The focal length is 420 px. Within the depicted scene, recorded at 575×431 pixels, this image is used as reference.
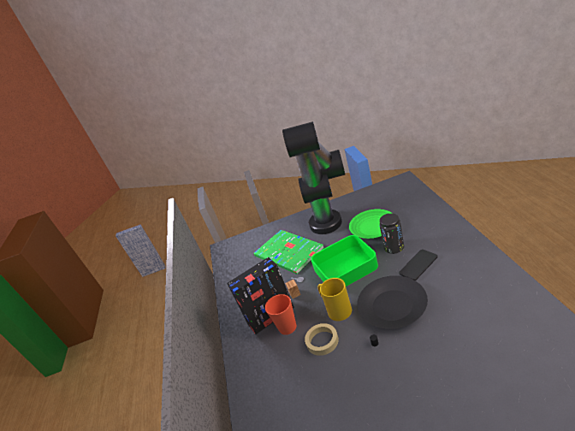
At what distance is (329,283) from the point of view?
1.345 m

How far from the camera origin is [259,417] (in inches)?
45.02

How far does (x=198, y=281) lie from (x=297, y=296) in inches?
16.28

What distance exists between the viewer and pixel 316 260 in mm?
1566

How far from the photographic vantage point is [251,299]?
1.326 m

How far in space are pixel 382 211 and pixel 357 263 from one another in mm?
305

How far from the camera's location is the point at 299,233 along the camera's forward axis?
70.26 inches

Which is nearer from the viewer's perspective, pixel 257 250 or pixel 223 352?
pixel 223 352

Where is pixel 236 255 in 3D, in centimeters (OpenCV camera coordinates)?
(-21.5, 17.0, 178.7)

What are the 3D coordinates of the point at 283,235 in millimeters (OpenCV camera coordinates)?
(-16, 87, 1779)

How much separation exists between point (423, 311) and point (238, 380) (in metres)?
0.598

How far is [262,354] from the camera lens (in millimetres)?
1317

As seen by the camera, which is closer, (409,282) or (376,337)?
(376,337)

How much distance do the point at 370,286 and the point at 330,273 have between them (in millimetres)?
182

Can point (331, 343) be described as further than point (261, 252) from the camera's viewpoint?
No

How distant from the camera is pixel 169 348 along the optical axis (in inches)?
42.20

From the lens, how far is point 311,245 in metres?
1.672

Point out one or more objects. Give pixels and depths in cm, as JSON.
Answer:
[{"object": "mug", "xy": [336, 303], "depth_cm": 128.7}, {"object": "bin", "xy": [345, 260], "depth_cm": 155.7}, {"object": "cup", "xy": [284, 318], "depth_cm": 129.9}]
